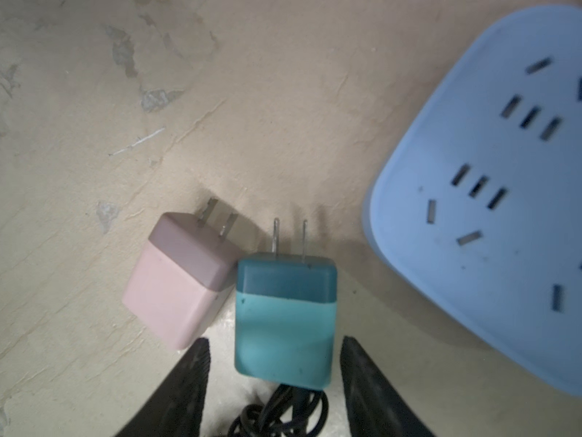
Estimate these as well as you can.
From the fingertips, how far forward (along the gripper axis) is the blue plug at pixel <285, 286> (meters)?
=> Around 0.012 m to go.
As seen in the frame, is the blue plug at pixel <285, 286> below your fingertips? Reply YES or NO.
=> NO.
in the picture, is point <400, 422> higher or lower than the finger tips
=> Point <400, 422> is lower in the picture.
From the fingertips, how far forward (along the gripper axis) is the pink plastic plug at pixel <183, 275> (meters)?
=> Around 0.022 m to go.
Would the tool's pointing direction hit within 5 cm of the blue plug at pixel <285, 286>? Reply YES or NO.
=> YES
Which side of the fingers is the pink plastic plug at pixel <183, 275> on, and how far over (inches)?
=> Probably 1.5 in left.
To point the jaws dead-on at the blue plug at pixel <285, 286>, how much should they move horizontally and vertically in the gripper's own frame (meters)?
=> Shift 0.005 m right and 0.022 m up.
